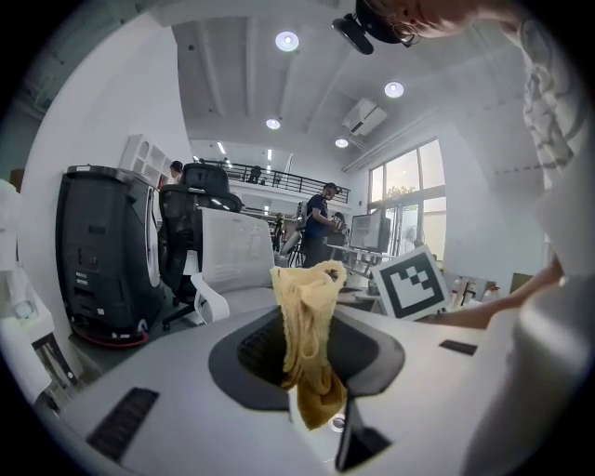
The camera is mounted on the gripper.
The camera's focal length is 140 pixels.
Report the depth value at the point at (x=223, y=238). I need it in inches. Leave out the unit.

26.8

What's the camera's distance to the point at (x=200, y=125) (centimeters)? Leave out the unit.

418.9

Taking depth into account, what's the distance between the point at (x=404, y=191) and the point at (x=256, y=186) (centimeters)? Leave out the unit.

552.3

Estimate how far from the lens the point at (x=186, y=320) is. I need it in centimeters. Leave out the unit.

86.9

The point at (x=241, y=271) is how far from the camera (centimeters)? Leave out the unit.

75.0

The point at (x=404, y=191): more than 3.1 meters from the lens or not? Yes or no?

yes

